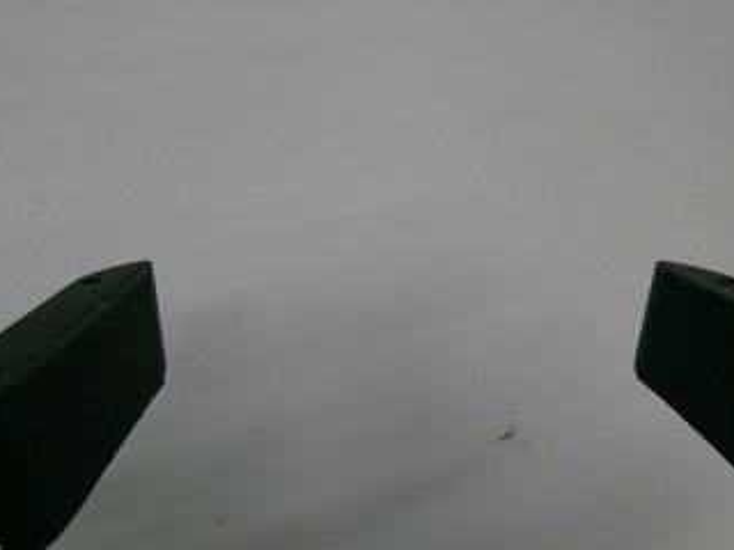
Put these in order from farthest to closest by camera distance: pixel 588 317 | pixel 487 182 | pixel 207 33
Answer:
1. pixel 207 33
2. pixel 487 182
3. pixel 588 317

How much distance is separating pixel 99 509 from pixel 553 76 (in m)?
0.23

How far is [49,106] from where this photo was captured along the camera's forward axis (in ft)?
0.55

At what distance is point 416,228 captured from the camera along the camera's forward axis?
6.36 inches

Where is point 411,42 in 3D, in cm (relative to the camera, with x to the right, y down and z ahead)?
(2.0, -10.3, 21.9)

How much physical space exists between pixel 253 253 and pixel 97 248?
0.04 metres

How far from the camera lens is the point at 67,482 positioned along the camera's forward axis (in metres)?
0.07

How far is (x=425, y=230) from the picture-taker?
161 millimetres

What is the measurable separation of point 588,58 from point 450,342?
17.2cm

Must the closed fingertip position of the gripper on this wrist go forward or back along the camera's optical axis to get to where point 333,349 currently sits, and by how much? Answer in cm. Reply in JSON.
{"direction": "forward", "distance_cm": 2.3}

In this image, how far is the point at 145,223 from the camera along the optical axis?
5.78 inches

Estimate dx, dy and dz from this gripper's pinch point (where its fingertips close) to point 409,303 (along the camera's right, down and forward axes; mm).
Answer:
(2, 6, 34)

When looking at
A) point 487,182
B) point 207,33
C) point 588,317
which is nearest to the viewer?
point 588,317

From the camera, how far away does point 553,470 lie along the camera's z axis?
0.411 feet

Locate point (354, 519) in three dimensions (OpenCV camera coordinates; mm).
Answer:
(-3, 55, 112)

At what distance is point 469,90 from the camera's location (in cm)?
20.6

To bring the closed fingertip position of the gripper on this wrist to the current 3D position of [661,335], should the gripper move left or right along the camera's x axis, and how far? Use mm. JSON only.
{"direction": "right", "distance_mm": 44}

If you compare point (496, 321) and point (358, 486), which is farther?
point (496, 321)

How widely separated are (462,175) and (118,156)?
0.12 meters

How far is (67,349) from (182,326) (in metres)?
0.07

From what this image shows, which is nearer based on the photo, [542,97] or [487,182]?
[487,182]

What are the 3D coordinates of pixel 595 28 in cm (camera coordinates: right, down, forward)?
(11.4, -12.4, 24.8)

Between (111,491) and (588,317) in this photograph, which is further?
(588,317)

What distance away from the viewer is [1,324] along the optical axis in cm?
12.5

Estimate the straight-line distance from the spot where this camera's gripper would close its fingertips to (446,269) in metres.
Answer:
0.04

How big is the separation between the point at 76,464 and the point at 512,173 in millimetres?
161

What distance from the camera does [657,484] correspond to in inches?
5.01
